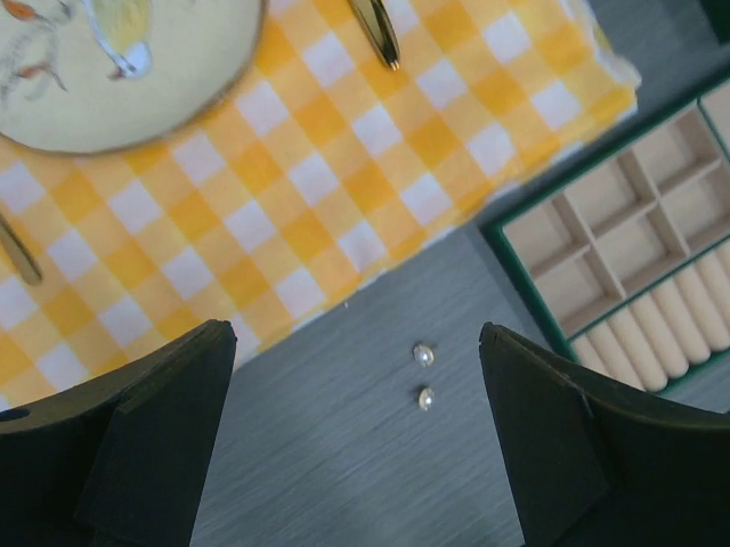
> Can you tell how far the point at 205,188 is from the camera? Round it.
approximately 28 centimetres
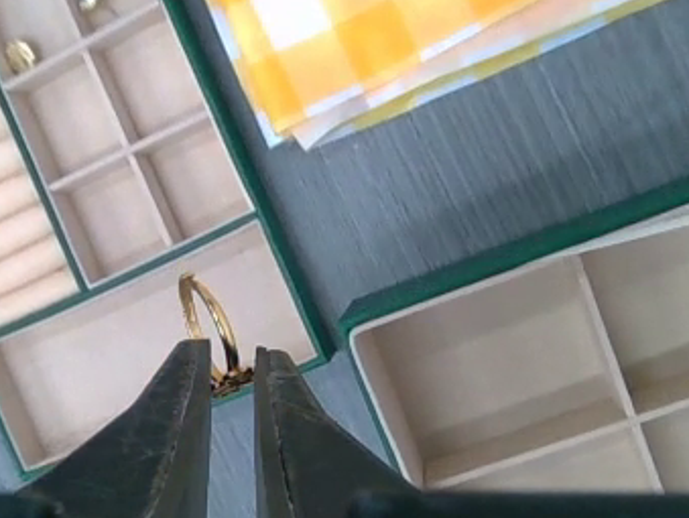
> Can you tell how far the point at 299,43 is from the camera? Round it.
approximately 33 centimetres
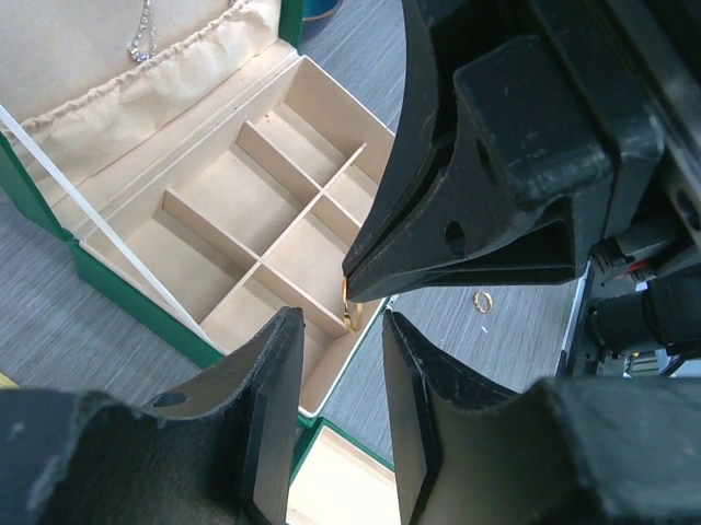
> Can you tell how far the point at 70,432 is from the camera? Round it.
approximately 3 centimetres
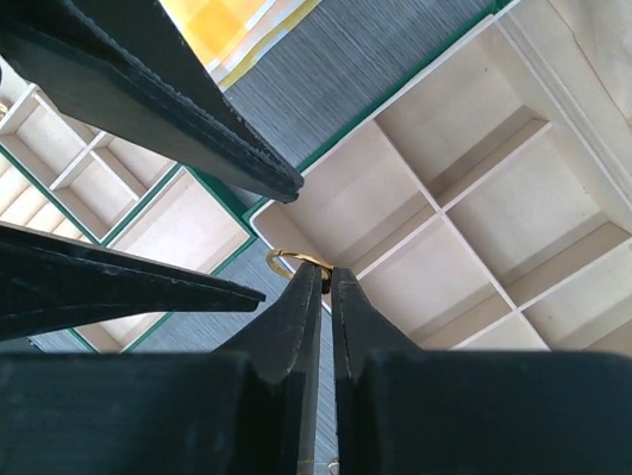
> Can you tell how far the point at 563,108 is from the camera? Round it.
approximately 22 centimetres
